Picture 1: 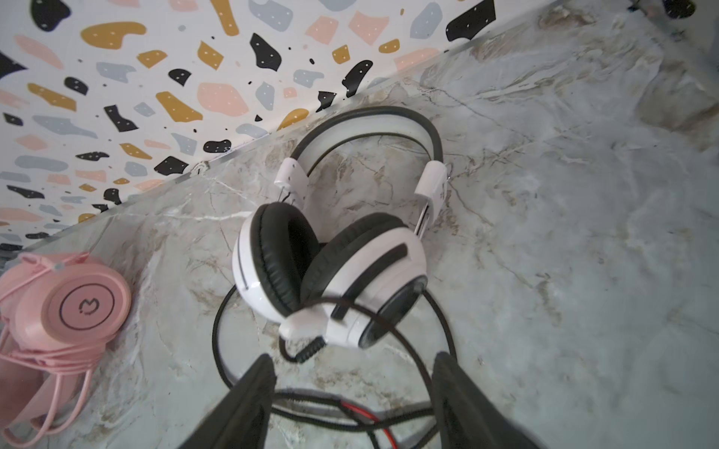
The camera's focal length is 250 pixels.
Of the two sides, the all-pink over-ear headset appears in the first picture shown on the left.
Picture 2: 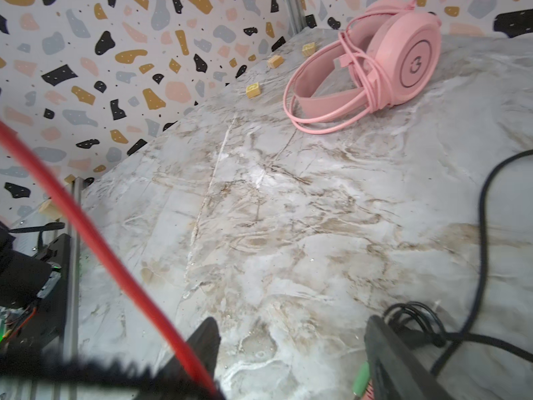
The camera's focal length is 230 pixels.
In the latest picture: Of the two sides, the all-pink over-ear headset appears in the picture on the right.
